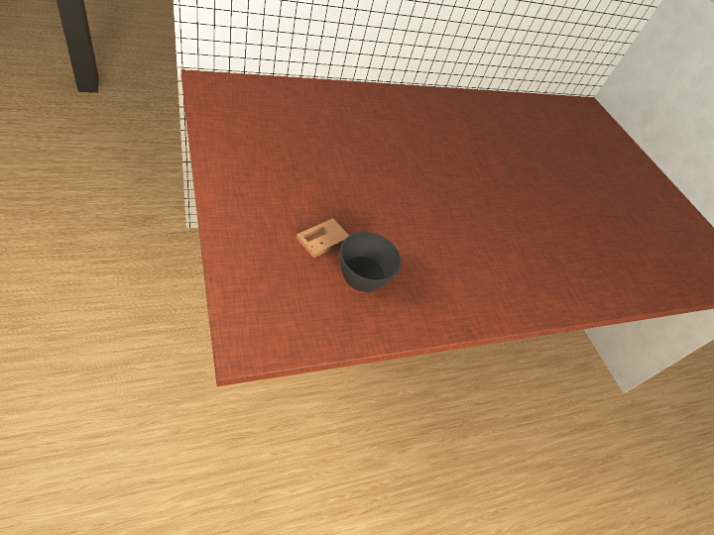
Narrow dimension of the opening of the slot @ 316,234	23 mm
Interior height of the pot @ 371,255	65 mm
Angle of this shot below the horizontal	49°
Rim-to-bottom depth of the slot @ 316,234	12 mm
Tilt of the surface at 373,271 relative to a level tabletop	0°
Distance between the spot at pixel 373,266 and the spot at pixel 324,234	148 mm
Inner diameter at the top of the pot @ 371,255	138 mm
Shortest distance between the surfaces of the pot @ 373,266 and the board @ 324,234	41 mm
